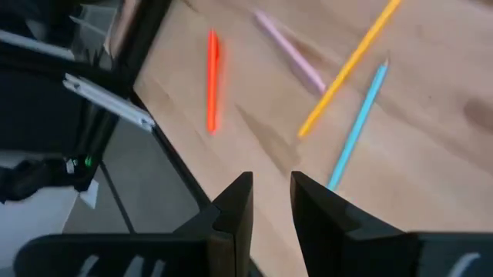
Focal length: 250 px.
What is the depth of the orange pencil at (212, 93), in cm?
34.6
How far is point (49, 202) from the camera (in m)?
2.516
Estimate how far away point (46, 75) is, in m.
0.378
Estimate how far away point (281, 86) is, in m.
0.284
